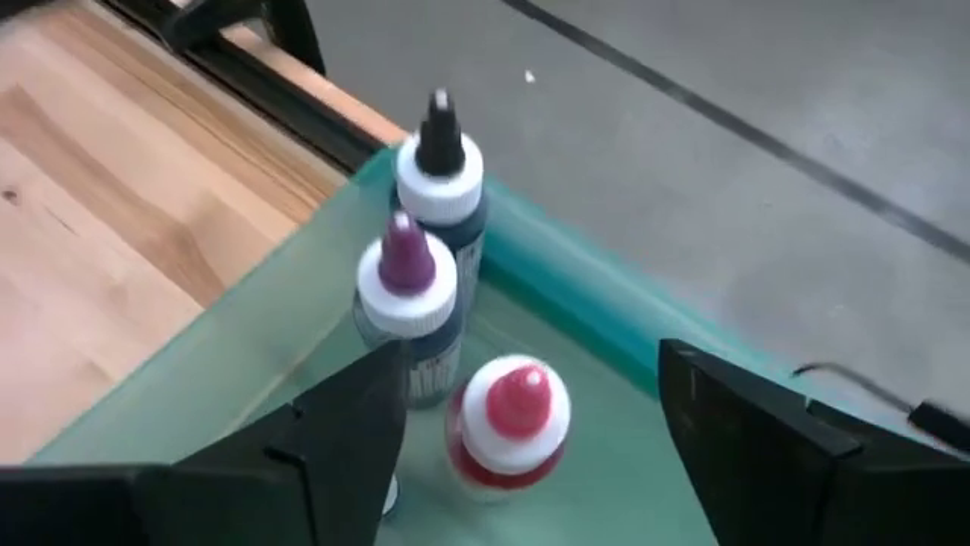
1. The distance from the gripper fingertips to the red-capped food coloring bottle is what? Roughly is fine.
The fingertips are 2cm from the red-capped food coloring bottle.
